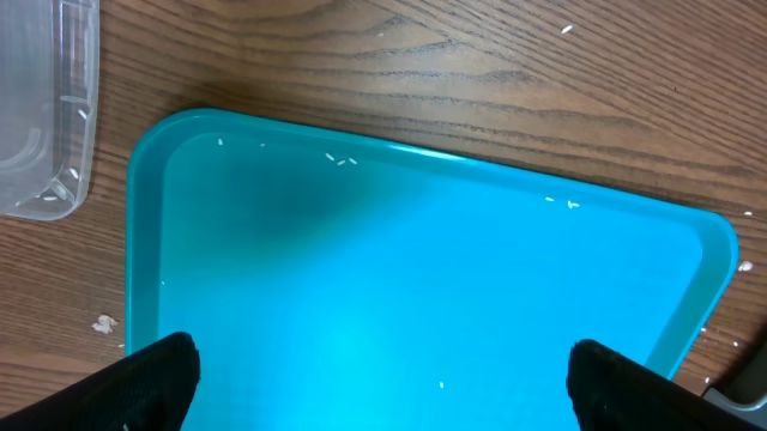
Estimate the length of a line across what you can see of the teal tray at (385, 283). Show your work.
True size ≈ 41.8 cm
Edges: (126, 268), (731, 276)
Apparent size = √((731 - 126)² + (276 - 268)²) = 605 px
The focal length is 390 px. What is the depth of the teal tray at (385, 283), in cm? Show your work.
Distance = focal length · true size / apparent size = 390 · 41.8 / 605 = 26.9 cm
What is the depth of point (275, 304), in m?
0.269
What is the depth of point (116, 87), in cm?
21.3
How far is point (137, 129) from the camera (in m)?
0.222
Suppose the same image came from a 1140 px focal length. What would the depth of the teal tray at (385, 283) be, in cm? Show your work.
Distance = focal length · true size / apparent size = 1140 · 41.8 / 605 = 78.8 cm
